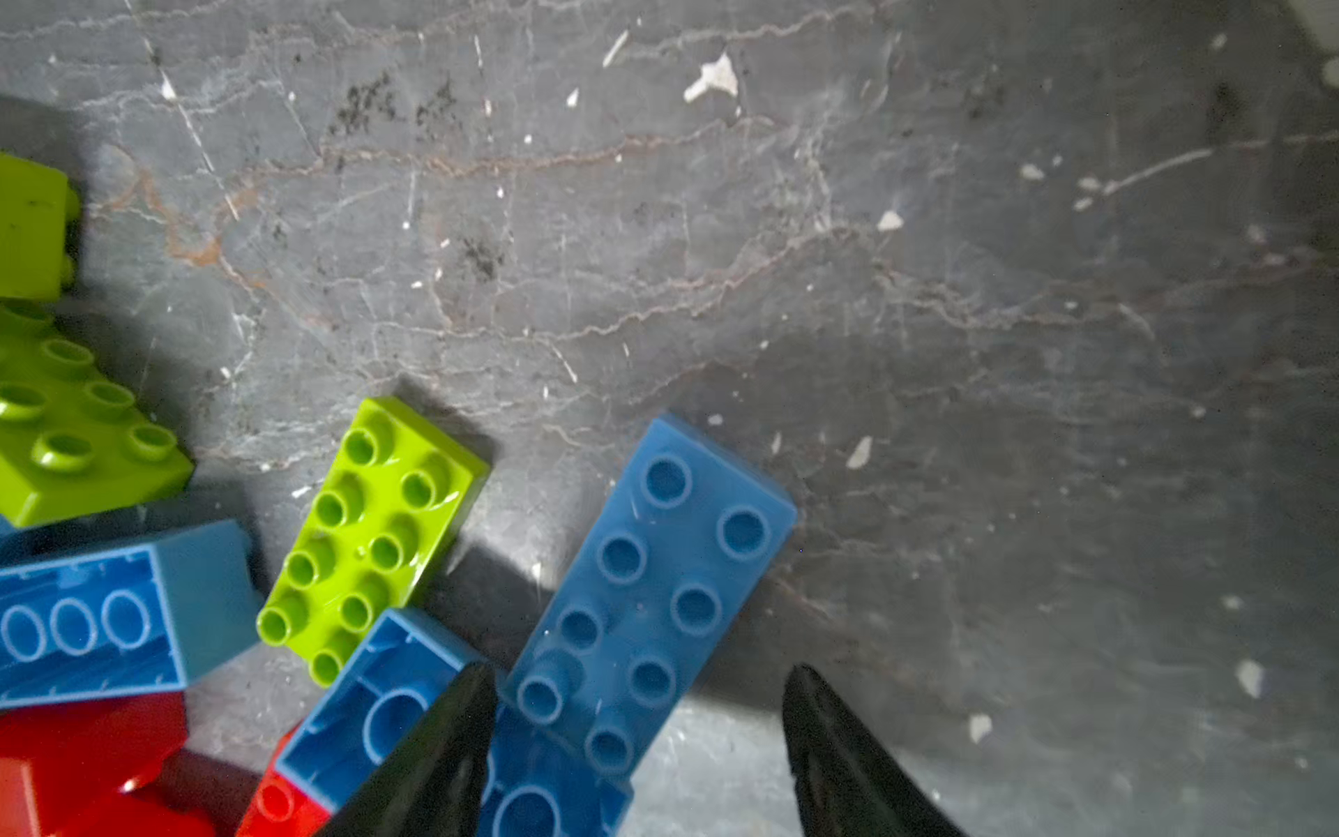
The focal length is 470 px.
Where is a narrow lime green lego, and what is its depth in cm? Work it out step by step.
Pixel: (402, 486)
Endpoints: (309, 515), (422, 576)
Size in pixels = sqrt((422 - 309)^2 + (576 - 515)^2) = 128 px
True size ≈ 2.9 cm
Depth = focal length * true size / size in pixels = 470 * 2.9 / 128 = 10.6 cm
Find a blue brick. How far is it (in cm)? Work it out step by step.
Pixel: (685, 538)
Endpoints: (553, 735), (735, 457)
Size in pixels = sqrt((735 - 553)^2 + (735 - 457)^2) = 332 px
True size ≈ 6.7 cm
Depth = focal length * true size / size in pixels = 470 * 6.7 / 332 = 9.5 cm
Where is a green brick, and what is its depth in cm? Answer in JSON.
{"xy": [118, 460], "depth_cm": 11.4}
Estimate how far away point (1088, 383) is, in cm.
9.3
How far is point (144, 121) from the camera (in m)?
0.121
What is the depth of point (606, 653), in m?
0.095
